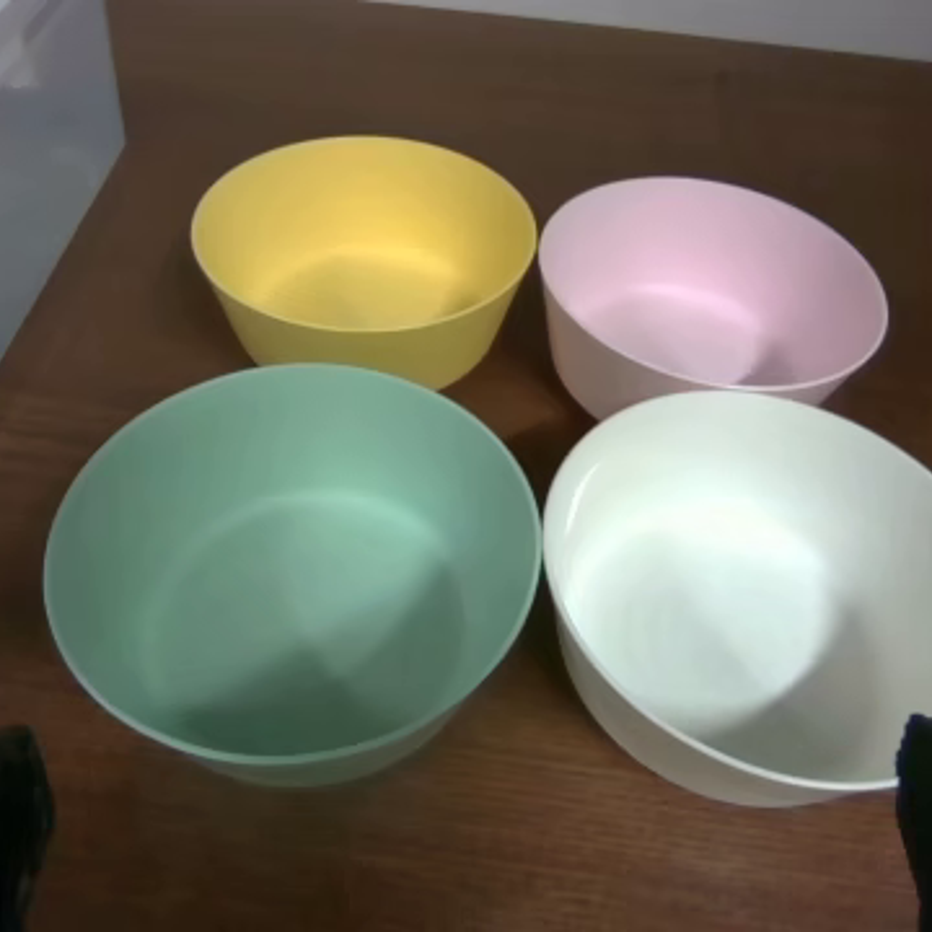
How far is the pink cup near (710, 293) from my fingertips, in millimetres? 297 millimetres.
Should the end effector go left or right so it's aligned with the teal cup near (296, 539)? Left.
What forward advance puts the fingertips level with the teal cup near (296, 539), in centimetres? 15.4 centimetres.
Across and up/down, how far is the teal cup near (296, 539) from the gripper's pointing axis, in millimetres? Left: 49 millimetres, down: 58 millimetres.
